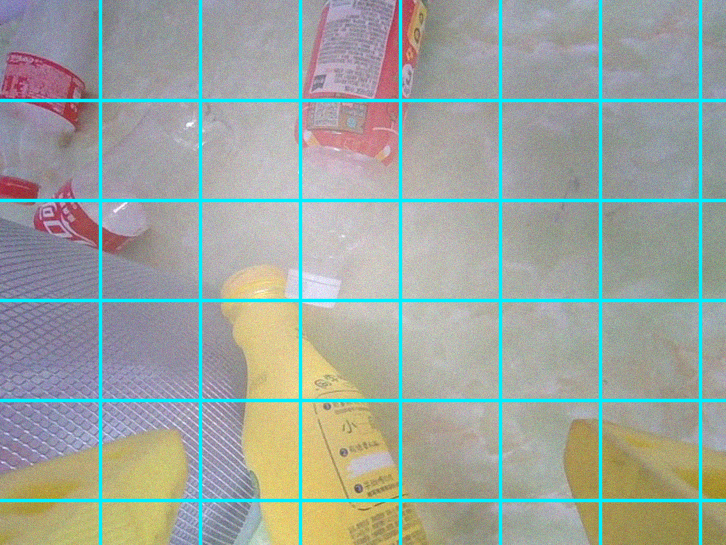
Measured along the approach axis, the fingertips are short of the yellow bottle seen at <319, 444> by 0.074 m.
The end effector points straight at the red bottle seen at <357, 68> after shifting 0.006 m left and 0.073 m up.
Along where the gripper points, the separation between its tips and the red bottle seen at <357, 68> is 0.185 m.
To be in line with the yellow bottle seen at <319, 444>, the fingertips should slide 0.022 m left.
